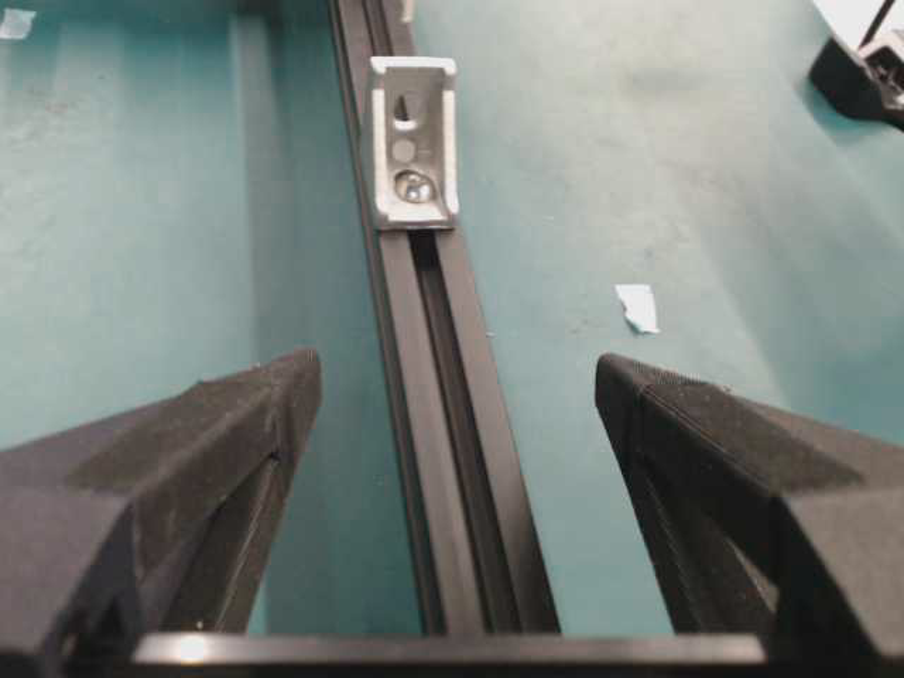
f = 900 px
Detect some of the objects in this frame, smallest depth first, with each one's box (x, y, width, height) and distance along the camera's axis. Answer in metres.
1. black metal part: [331, 0, 227, 634], 0.155 m
2. silver metal bracket: [362, 56, 97, 174], 0.209 m
3. white paper scrap: [616, 284, 44, 49], 0.251 m

